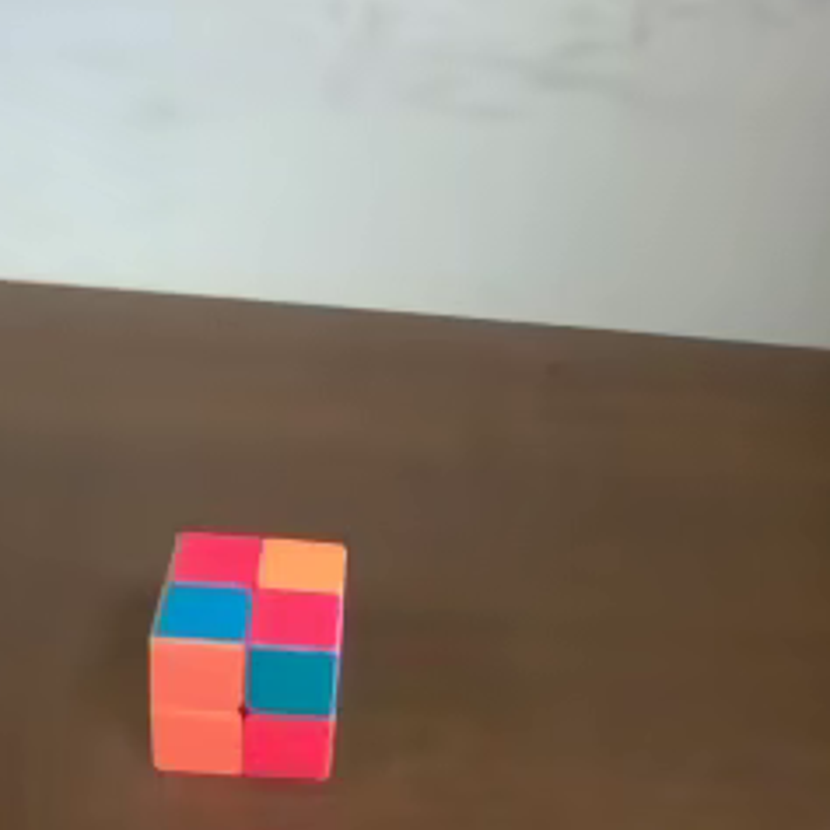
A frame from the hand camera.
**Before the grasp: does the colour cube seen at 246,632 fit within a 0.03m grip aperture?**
No

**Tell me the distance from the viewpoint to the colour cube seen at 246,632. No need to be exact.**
Around 31cm

